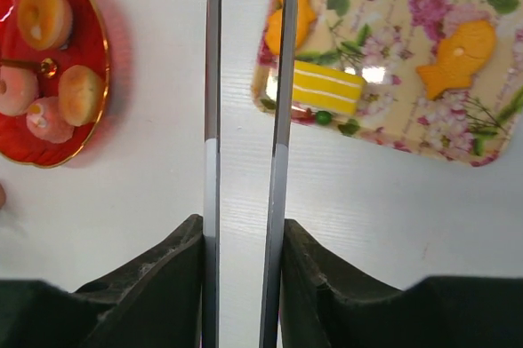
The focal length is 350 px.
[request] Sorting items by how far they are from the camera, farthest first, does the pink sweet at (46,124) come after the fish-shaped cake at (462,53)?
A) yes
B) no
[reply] B
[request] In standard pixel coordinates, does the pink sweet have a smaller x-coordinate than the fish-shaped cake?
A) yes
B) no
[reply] A
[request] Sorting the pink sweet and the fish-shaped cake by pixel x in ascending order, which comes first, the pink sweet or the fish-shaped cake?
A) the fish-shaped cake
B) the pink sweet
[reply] B
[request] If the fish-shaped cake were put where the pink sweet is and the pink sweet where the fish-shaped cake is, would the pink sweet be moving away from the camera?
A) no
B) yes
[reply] A
